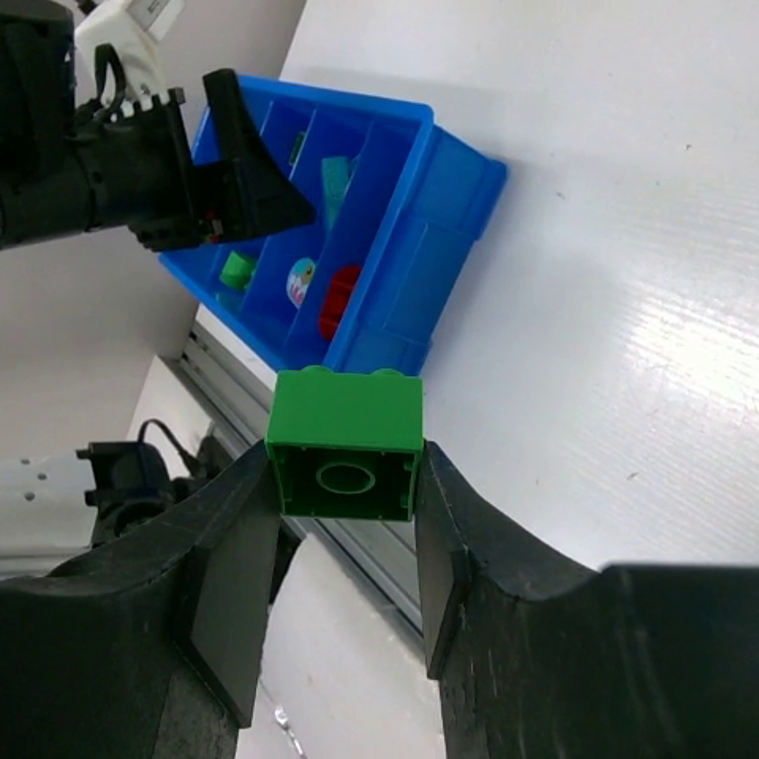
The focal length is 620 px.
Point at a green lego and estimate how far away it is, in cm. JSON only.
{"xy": [345, 434], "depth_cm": 12.4}
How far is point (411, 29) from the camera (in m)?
0.53
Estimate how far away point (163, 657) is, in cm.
6.5
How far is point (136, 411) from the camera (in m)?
0.81
